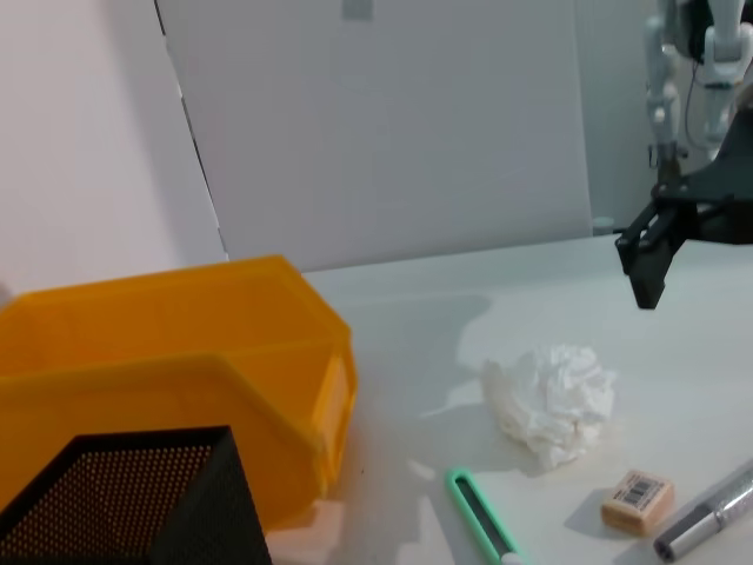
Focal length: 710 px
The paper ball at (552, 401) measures 69 millimeters across.
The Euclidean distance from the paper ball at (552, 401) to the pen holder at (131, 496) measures 225 millimeters.
